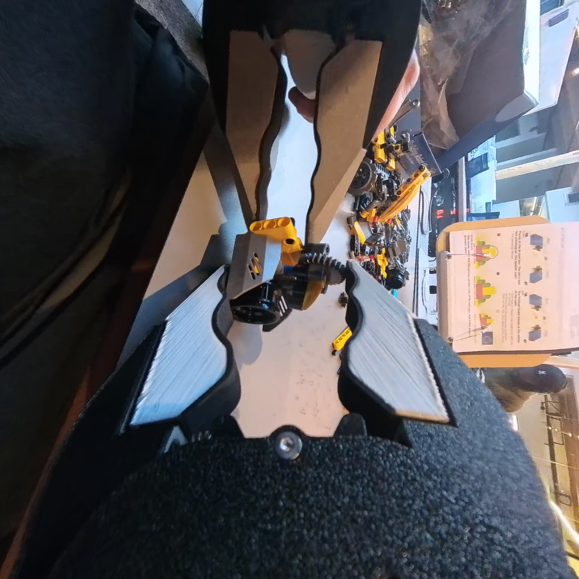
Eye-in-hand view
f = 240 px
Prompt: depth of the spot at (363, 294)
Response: 10.6 centimeters.

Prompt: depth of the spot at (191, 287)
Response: 13.6 centimeters.

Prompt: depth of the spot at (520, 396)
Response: 159.0 centimeters.

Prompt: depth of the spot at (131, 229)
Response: 13.1 centimeters.

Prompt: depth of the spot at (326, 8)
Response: 10.3 centimeters.

